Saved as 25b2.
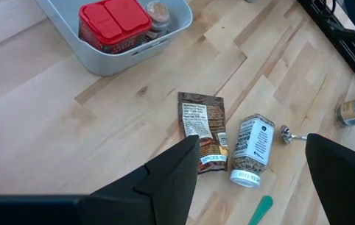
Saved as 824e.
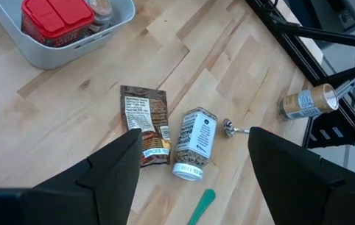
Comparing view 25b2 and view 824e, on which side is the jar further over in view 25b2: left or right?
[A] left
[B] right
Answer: [B]
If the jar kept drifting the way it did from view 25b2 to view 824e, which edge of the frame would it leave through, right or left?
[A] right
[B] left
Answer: [B]
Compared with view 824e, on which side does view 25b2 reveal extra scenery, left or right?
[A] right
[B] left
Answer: [B]
